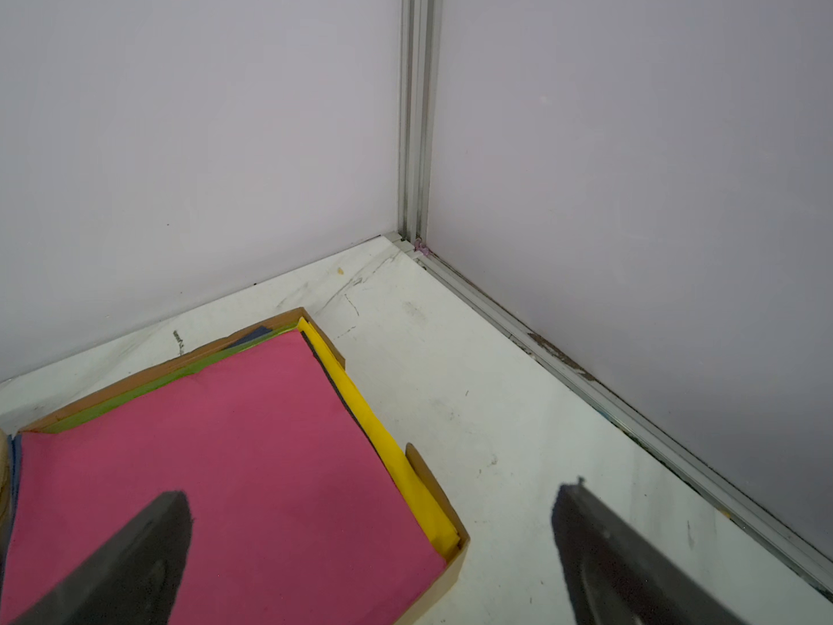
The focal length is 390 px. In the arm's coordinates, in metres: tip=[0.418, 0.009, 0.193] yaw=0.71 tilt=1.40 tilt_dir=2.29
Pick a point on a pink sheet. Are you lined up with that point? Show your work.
Pink sheet: pixel (310, 561)
Going straight down, the gripper lands: below the image
Offset right in the image ≈ -0.037 m
Offset up in the image ≈ 0.036 m
Image right, in the arm's axes = (cos(yaw), sin(yaw)) = (cos(0.71), sin(0.71)) = (0.758, 0.652)
Image up, in the arm's axes = (-sin(yaw), cos(yaw)) = (-0.652, 0.758)
Move = offset right · image right + offset up · image up = -0.037 · (0.758, 0.652) + 0.036 · (-0.652, 0.758) = (-0.052, 0.003) m
New position = tip + move = (0.418, 0.009) + (-0.052, 0.003) = (0.366, 0.012) m
Distance to move = √((-0.052)² + 0.003²) = 0.052 m
Lined up (within 0.02 m)? 0.052 ≥ 0.02, so no
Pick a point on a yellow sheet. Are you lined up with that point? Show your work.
Yellow sheet: pixel (436, 525)
Going straight down, the gripper lands: below the image
Offset right in the image ≈ 0.031 m
Offset up in the image ≈ 0.054 m
Image right, in the arm's axes = (cos(yaw), sin(yaw)) = (cos(0.71), sin(0.71)) = (0.758, 0.652)
Image up, in the arm's axes = (-sin(yaw), cos(yaw)) = (-0.652, 0.758)
Move = offset right · image right + offset up · image up = 0.031 · (0.758, 0.652) + 0.054 · (-0.652, 0.758) = (-0.012, 0.061) m
New position = tip + move = (0.418, 0.009) + (-0.012, 0.061) = (0.406, 0.070) m
Distance to move = √((-0.012)² + 0.061²) = 0.062 m
Lined up (within 0.02 m)? 0.062 ≥ 0.02, so no
